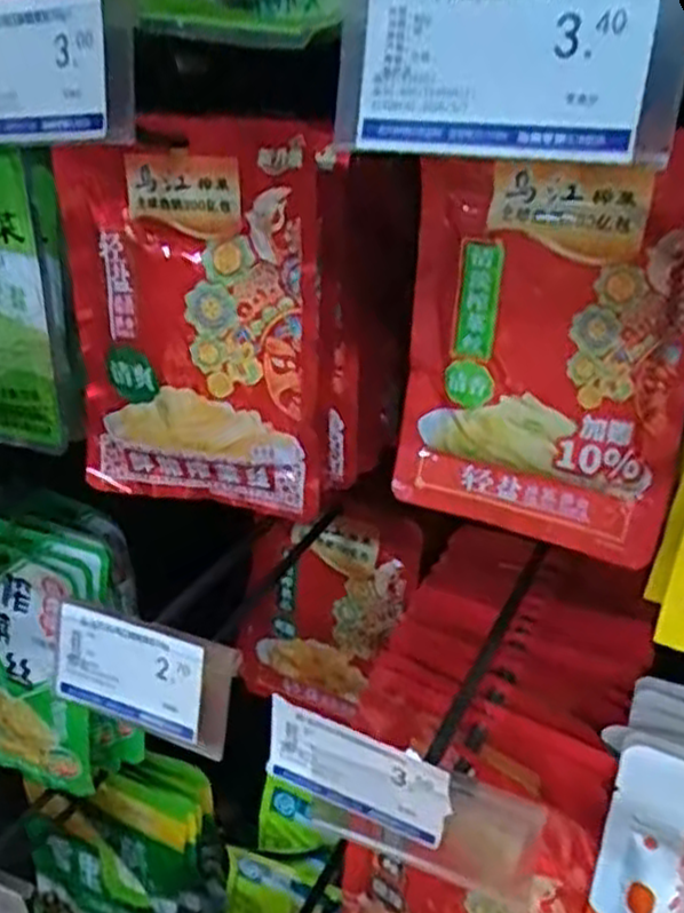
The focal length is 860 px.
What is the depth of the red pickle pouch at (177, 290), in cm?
36.0
